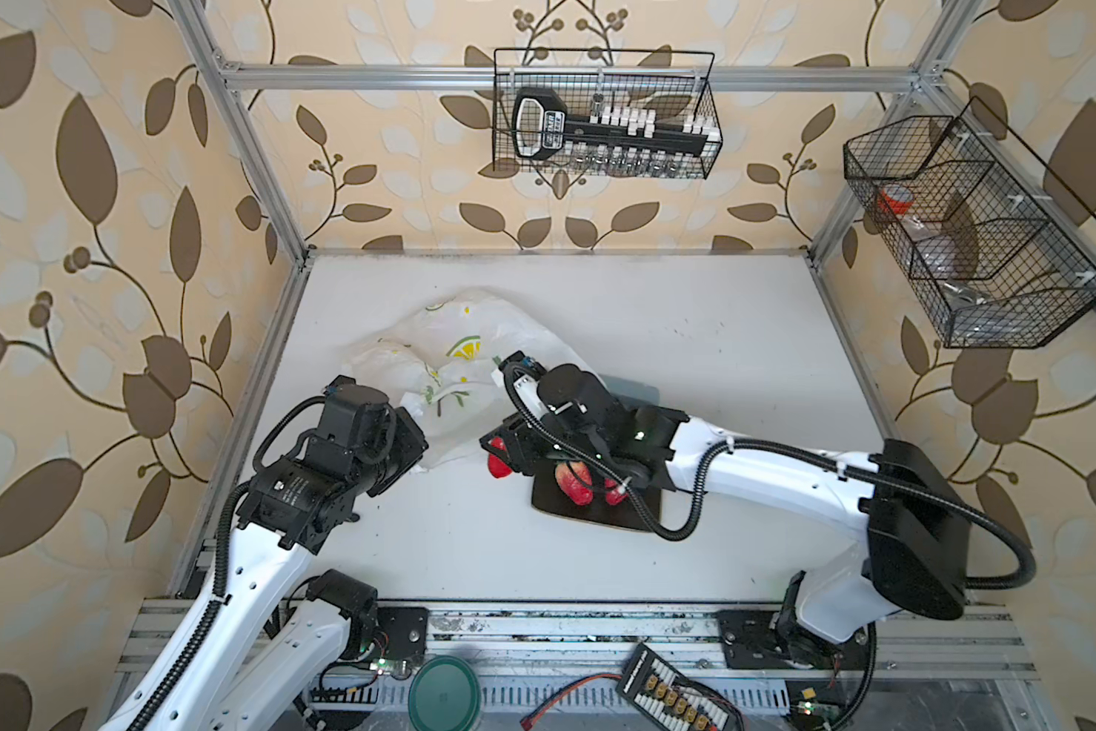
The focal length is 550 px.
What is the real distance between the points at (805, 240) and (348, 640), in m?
1.17
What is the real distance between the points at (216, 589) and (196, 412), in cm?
54.6
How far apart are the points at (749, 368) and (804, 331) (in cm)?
15.7
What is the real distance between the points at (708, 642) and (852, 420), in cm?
46.8
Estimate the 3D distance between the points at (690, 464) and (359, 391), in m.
0.35
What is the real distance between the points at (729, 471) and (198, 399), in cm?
83.6
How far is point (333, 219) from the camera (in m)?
1.20
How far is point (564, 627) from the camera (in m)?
0.77
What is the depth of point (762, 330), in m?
1.10
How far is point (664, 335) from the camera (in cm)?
109.0
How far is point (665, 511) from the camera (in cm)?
86.5
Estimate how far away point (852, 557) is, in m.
0.54
